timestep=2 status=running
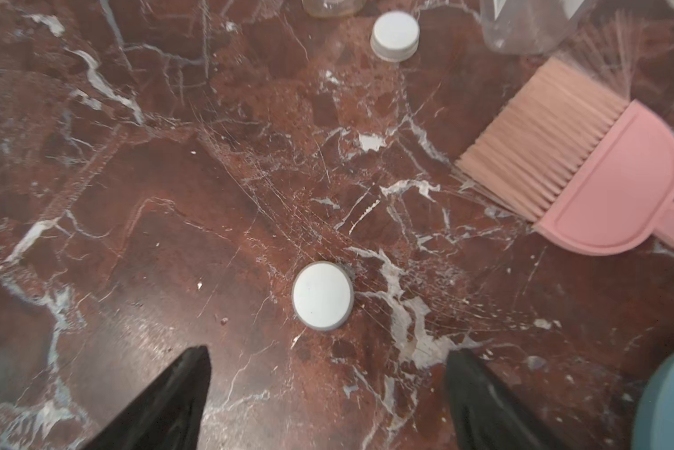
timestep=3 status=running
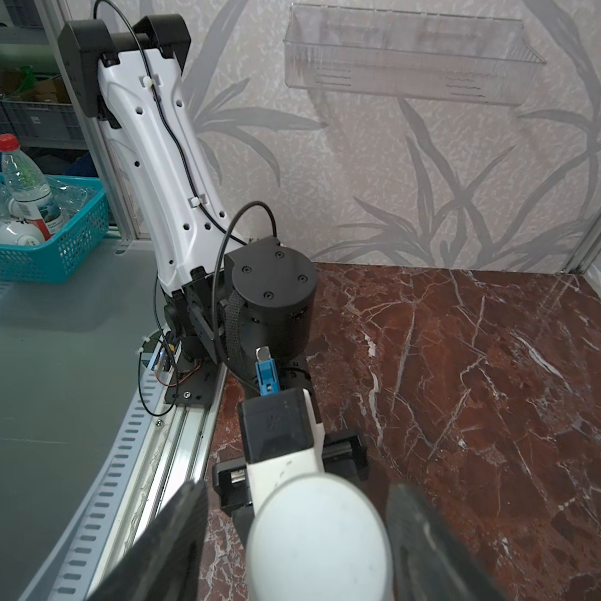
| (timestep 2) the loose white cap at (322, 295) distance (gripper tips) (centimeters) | 10 |
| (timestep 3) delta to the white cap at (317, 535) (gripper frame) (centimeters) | 1 to the right, then 0 down, then 1 back |
